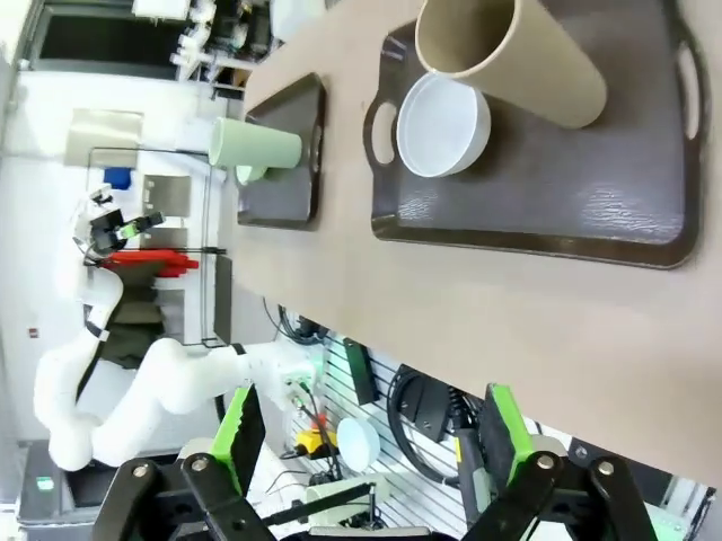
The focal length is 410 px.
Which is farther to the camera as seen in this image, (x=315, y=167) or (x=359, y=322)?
(x=315, y=167)

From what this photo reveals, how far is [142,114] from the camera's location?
325.9 centimetres

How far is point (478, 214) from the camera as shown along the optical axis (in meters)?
0.411

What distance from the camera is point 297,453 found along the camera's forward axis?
89.4 centimetres

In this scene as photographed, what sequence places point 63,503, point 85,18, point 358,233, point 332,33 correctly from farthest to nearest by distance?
point 85,18 > point 63,503 > point 332,33 > point 358,233

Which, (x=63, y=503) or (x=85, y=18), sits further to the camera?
(x=85, y=18)

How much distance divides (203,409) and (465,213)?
14.313ft

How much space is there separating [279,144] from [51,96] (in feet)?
11.875

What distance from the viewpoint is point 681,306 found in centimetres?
24.5

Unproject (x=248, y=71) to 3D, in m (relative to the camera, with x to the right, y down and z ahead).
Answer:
(-0.958, -1.773, 3.043)

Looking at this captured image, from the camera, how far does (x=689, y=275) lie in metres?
0.239

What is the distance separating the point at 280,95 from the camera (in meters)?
0.774

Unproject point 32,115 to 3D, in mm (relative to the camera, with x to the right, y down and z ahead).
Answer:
(-2981, -1500, 2585)

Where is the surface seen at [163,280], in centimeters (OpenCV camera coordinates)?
(-205.6, -1.4, 387.5)

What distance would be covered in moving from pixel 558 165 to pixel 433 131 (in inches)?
5.81

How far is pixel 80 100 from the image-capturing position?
9.356 ft

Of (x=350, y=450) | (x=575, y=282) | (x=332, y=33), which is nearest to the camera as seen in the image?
(x=575, y=282)

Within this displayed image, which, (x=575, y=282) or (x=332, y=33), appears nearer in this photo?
(x=575, y=282)

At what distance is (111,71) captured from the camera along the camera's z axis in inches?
116.60

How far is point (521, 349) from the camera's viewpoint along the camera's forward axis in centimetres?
37.4

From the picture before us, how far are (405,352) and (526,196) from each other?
25.2cm

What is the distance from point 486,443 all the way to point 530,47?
21.2cm

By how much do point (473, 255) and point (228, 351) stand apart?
2.275ft
